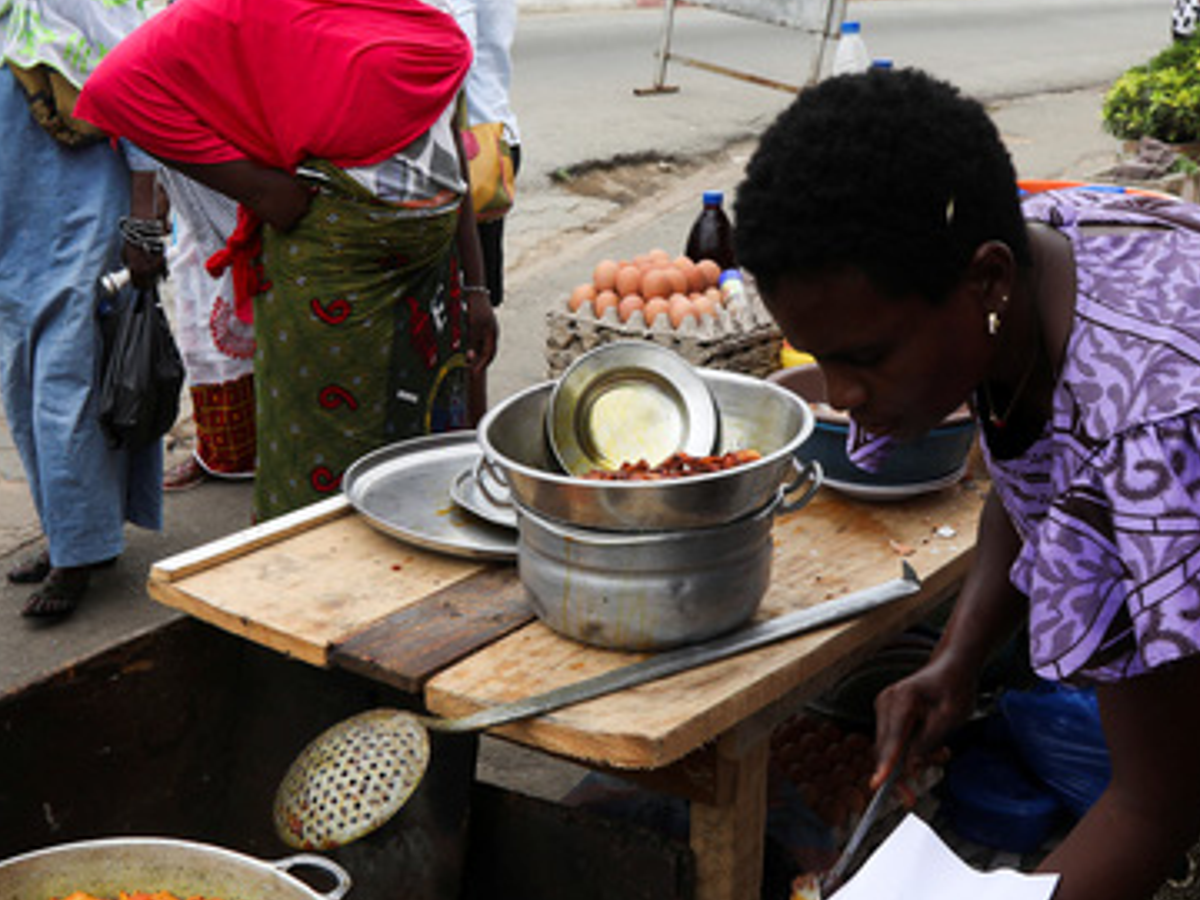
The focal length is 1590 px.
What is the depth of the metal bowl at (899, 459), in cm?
274.6
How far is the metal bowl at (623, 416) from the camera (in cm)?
258.8
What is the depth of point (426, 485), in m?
2.746
